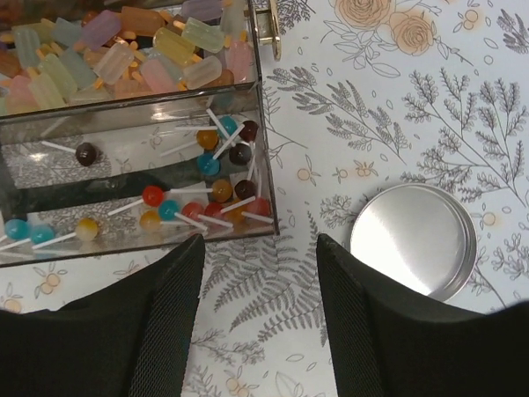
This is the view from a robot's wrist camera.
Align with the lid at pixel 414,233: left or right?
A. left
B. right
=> B
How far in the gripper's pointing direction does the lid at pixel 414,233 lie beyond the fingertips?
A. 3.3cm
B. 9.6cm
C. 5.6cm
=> C
